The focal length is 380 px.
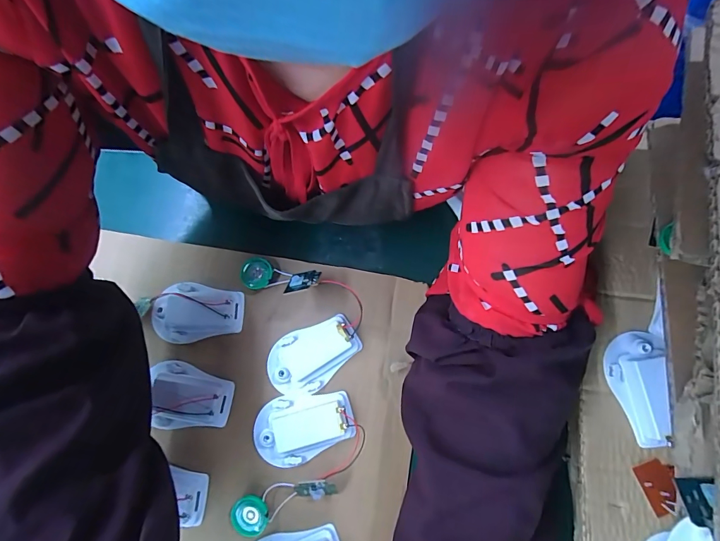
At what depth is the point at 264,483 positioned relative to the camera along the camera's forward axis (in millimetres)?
306

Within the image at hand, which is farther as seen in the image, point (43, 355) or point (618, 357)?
point (618, 357)

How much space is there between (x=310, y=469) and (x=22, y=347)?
21.4cm

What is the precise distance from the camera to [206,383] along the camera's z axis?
1.045 feet

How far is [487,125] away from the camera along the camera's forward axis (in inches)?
7.67

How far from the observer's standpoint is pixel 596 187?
206 mm

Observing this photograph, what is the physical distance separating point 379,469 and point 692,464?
0.199 m

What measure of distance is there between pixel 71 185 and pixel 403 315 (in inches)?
9.89

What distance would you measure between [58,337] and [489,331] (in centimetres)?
25.7

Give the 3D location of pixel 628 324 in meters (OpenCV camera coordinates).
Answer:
(0.210, 0.042, 0.296)

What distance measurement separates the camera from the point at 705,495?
19.5 centimetres

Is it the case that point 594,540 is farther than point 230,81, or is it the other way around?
point 594,540

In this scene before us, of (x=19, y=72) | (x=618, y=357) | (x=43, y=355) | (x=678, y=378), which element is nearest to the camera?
(x=19, y=72)

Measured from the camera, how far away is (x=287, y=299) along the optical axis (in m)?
0.342

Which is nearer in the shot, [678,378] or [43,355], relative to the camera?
[43,355]

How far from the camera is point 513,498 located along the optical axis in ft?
0.766

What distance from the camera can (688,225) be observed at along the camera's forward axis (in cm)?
21.1

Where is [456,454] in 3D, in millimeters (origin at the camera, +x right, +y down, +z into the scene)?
(63, 120, 246)

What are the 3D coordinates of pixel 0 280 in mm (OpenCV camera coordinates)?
(-187, 5, 196)

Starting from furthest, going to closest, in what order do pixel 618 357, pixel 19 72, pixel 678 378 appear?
pixel 618 357
pixel 678 378
pixel 19 72

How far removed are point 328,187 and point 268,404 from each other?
0.604 feet

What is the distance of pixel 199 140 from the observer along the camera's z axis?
249mm

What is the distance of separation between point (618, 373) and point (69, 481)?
35.8 centimetres
